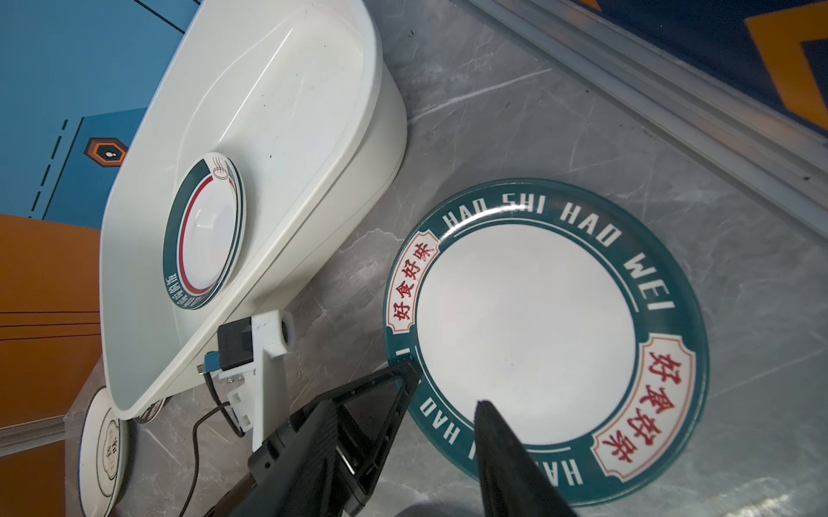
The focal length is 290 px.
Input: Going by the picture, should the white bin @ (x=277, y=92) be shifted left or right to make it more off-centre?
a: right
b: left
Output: b: left
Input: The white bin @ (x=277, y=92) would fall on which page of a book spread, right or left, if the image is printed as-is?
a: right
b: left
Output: b: left
